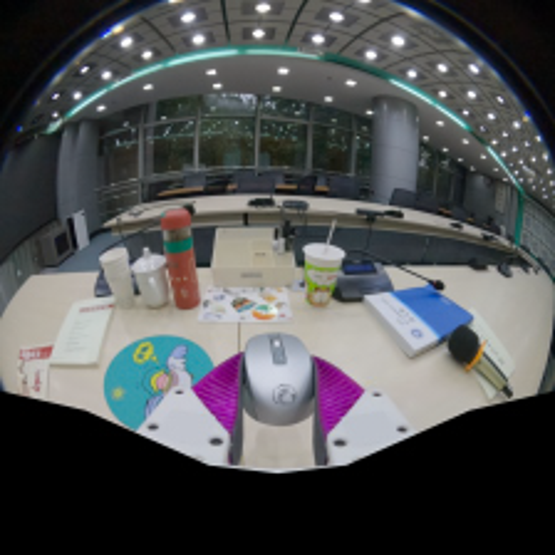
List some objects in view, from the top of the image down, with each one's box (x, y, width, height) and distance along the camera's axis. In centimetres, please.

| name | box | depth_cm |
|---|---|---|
| red thermos bottle | [161, 208, 40, 102] | 38.7 |
| beige box | [211, 228, 84, 59] | 59.9 |
| white paper cup | [302, 243, 42, 64] | 43.8 |
| white ceramic mug | [131, 248, 37, 59] | 41.7 |
| blue and white book | [364, 285, 109, 72] | 42.8 |
| colorful sticker sheet | [198, 287, 94, 35] | 50.4 |
| round teal mouse pad | [104, 334, 109, 95] | 30.3 |

